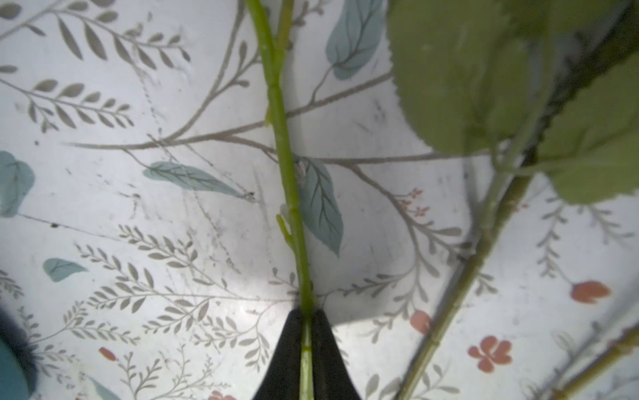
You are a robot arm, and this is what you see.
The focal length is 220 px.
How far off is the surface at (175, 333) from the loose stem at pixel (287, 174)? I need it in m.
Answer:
0.090 m.
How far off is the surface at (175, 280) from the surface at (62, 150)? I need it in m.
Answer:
0.063 m.
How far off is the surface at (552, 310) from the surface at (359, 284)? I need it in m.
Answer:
0.069 m.
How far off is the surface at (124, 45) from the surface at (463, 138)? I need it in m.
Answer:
0.110 m.
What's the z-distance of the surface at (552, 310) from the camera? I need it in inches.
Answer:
3.2 in.
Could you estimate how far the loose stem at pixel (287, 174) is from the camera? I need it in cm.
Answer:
7.7 cm.
